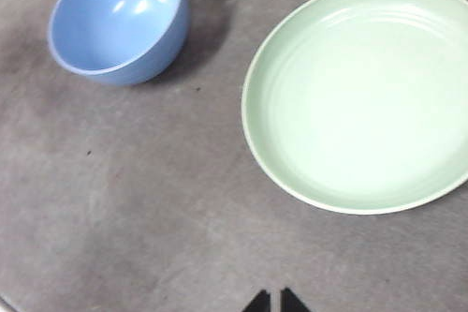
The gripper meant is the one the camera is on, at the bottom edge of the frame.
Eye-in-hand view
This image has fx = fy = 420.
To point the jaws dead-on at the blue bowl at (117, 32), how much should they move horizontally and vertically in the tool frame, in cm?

Left by 15.9 cm, up by 7.7 cm

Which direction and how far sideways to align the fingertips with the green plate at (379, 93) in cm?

Right by 8.5 cm

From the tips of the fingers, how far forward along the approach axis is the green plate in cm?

24.6 cm

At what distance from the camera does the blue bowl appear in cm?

43.1 cm

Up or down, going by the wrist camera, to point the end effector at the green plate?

Up

